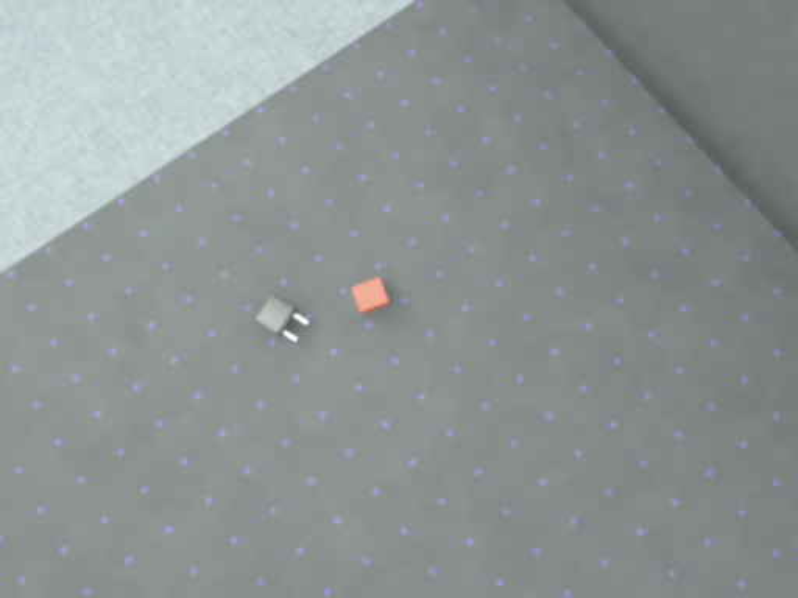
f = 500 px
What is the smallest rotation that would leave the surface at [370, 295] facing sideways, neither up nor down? about 90°
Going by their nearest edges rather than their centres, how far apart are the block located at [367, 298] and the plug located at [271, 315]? about 2.0 inches
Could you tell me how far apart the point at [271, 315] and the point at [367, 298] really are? about 3.6 inches
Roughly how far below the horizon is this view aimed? about 79°
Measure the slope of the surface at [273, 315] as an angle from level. about 0°
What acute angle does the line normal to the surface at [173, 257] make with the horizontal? about 90°
